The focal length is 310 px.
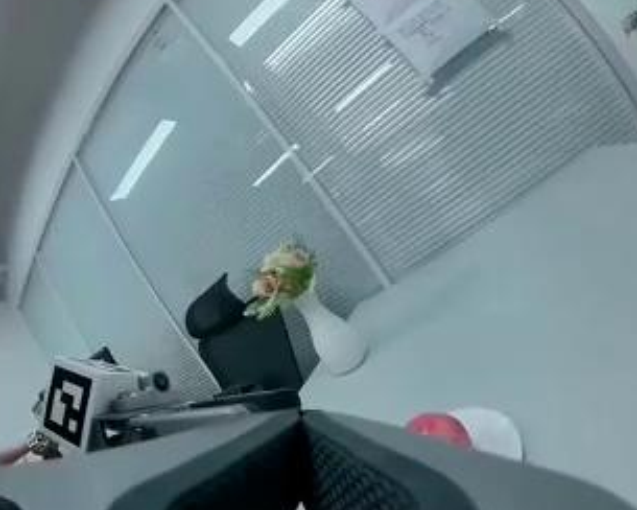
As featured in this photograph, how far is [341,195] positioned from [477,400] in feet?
3.050

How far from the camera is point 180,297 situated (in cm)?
158.5

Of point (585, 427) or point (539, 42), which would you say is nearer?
point (585, 427)

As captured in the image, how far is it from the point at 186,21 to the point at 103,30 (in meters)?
0.698

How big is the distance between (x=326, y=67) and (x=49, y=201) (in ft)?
7.060

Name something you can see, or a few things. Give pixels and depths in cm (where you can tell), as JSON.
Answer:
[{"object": "apple", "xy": [435, 425]}, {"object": "plate", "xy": [498, 435], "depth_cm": 24.9}]

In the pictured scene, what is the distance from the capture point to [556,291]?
39.0 cm

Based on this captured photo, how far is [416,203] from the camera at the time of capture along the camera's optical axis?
1.073 meters

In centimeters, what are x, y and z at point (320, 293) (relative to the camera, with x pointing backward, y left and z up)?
(-129.2, -0.9, -16.0)

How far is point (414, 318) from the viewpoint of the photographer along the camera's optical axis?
0.699m

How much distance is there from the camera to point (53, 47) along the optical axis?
154.1 cm

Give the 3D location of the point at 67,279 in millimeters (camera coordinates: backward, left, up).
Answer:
(-1999, 1890, -175)

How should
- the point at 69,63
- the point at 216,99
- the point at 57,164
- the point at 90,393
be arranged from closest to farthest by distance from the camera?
the point at 90,393 < the point at 216,99 < the point at 69,63 < the point at 57,164

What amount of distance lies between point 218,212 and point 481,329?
3.926ft

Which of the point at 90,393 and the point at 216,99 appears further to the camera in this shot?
the point at 216,99

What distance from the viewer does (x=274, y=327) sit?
1.087 meters

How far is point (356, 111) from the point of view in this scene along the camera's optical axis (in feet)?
3.496

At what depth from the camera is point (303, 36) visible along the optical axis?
3.458ft
